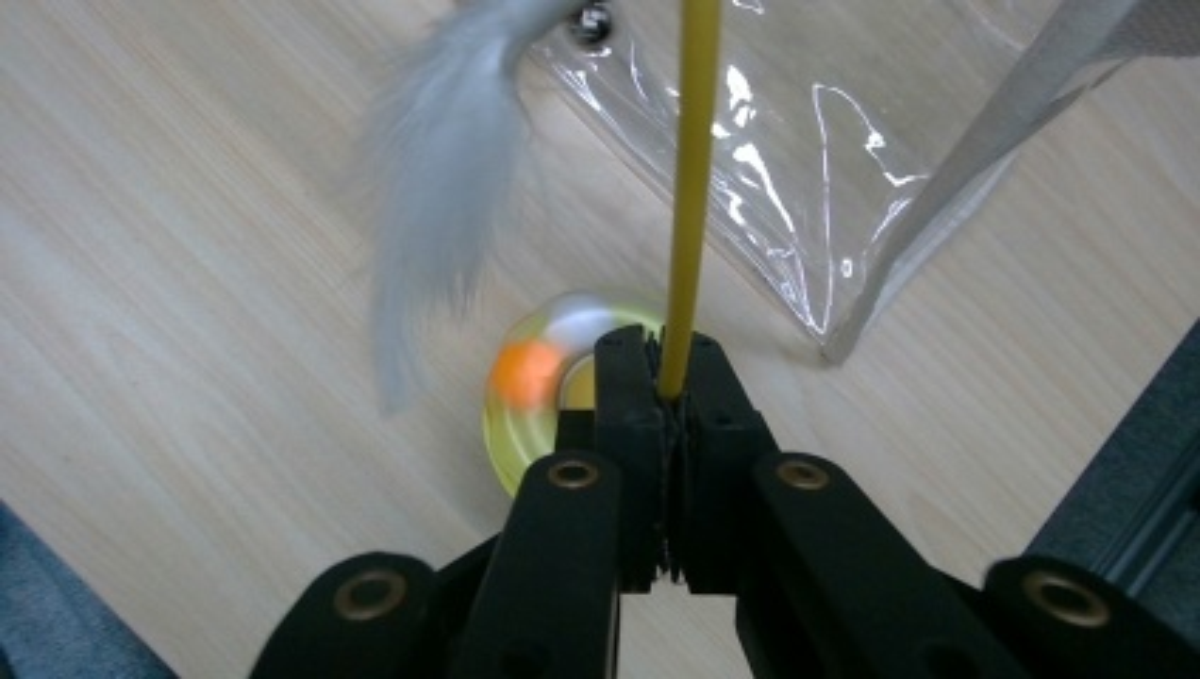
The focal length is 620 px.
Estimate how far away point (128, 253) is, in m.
0.243
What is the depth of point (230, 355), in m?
0.244
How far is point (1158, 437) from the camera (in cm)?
103.1
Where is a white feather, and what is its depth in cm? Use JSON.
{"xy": [442, 140], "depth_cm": 26.6}
